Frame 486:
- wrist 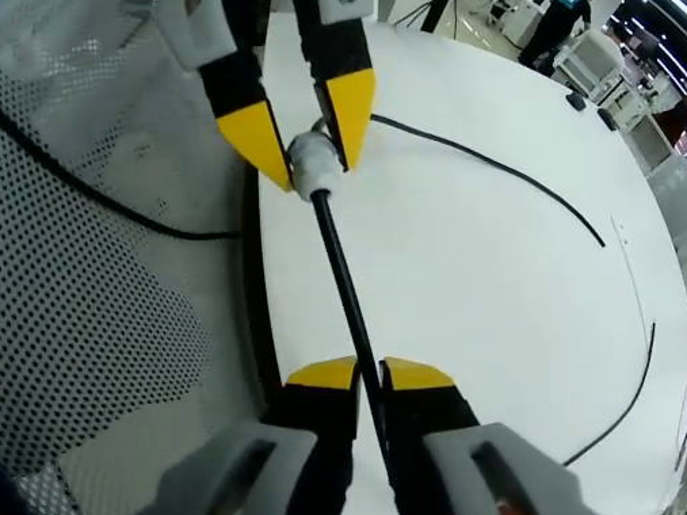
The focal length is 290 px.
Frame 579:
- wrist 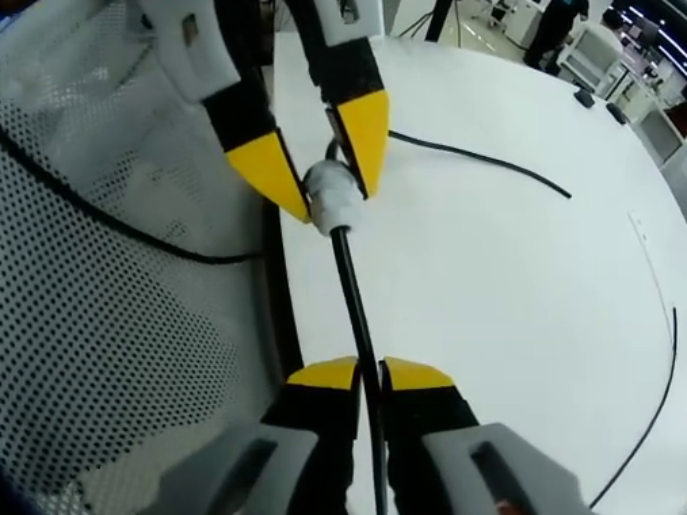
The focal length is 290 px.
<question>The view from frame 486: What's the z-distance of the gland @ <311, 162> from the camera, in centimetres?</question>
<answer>10.9</answer>
